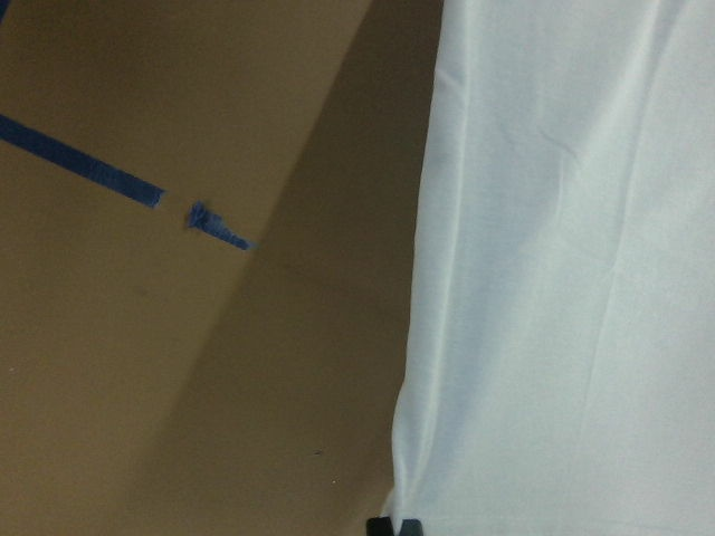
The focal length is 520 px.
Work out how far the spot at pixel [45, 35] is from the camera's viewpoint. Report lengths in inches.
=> 8.9
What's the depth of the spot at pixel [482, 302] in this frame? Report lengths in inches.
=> 9.8
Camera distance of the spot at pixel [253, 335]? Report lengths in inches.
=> 10.4
